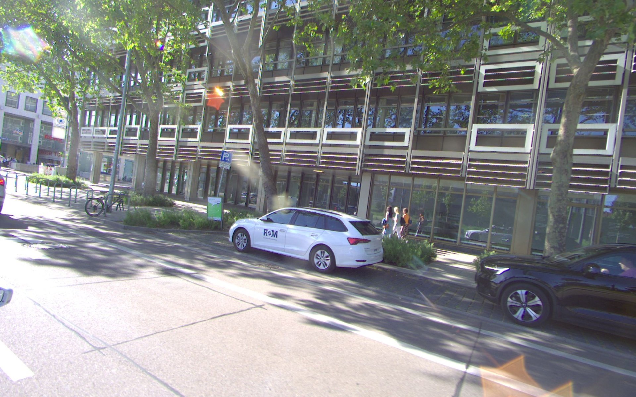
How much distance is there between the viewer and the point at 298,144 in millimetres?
20092

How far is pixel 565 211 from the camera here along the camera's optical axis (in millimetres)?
8491

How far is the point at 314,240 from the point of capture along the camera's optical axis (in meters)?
8.04

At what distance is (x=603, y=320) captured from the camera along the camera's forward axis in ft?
17.0

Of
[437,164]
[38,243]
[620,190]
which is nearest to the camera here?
[38,243]

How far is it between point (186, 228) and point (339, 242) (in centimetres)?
663

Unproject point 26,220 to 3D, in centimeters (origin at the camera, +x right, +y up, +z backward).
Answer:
(-845, -36, -945)

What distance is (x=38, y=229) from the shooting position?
838 centimetres

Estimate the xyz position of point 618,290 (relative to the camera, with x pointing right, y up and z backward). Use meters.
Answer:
(4.69, -1.25, -5.12)

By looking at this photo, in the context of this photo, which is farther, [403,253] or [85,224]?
[85,224]

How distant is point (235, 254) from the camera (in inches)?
355

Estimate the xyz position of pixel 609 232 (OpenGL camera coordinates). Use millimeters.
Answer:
(16669, -1371, -18806)

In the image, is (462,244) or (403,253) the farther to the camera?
(462,244)

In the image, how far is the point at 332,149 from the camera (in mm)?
17664

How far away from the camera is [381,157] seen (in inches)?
642

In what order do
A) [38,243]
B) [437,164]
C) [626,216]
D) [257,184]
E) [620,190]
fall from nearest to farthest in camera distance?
[38,243]
[620,190]
[437,164]
[626,216]
[257,184]

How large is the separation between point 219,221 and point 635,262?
1138cm

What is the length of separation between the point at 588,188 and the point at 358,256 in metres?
11.3

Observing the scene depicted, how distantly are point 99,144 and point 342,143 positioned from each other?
24.8 metres

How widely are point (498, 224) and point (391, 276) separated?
867 cm

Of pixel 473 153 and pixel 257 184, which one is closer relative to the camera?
pixel 473 153

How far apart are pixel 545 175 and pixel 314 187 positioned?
56.6ft

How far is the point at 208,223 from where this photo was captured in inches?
481
